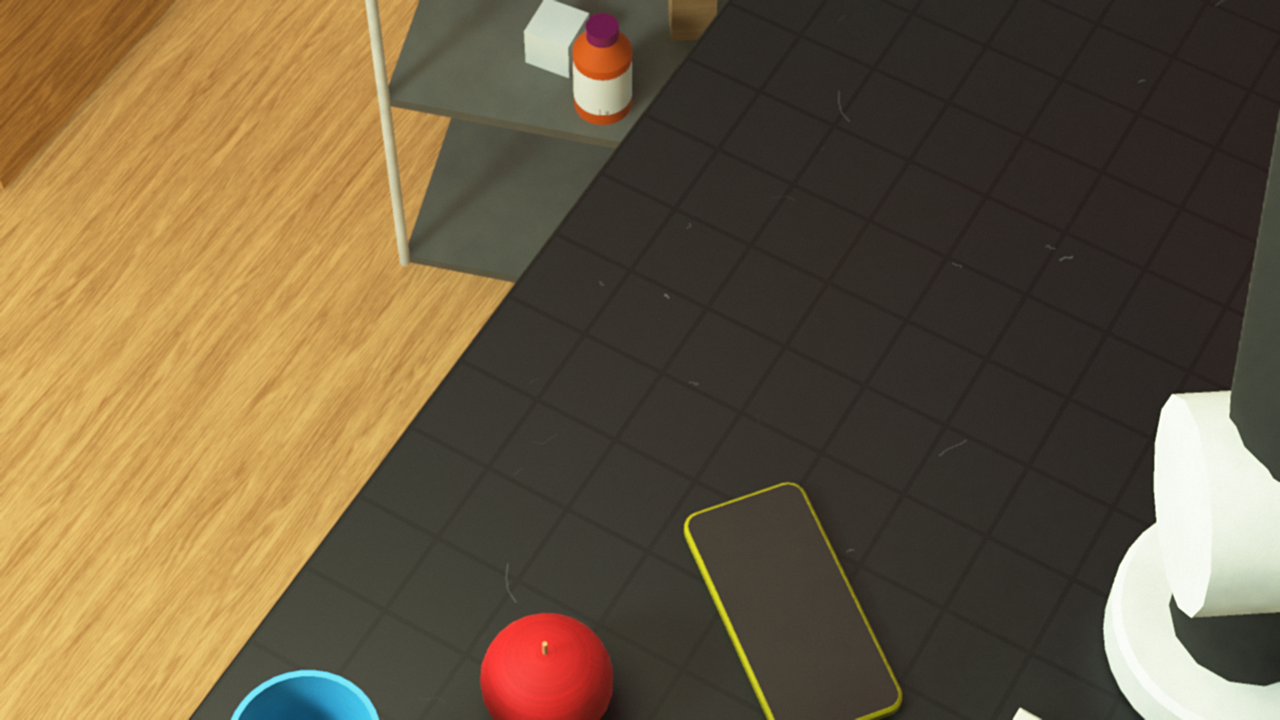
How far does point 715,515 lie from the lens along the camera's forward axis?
140.5cm

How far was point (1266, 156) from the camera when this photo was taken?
154.9cm

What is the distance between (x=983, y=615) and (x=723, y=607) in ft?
0.463

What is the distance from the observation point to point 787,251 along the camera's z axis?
1.510 meters

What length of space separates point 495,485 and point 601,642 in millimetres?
138

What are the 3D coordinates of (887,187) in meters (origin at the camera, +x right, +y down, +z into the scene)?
(0.149, -0.104, 1.536)

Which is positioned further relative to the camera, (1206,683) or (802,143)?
(802,143)

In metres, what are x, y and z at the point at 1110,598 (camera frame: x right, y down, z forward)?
(0.251, 0.127, 1.363)

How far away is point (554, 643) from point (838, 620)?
0.165 meters

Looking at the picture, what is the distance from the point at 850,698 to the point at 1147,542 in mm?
181

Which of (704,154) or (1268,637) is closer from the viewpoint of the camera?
(1268,637)

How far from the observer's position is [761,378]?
4.798 ft

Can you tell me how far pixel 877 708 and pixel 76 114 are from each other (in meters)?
1.609

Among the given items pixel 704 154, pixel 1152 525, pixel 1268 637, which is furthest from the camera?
pixel 704 154

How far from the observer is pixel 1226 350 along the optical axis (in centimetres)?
147.4

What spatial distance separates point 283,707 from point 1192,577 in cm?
45.0

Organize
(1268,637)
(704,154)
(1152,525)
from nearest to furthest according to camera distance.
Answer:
(1268,637) → (1152,525) → (704,154)

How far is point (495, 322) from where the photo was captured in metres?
1.482

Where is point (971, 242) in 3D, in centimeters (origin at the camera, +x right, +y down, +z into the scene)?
(19.7, -7.0, 151.4)

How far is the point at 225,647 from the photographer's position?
93.51 inches

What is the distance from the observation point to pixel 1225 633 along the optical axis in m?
1.290

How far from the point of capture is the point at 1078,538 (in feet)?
4.618
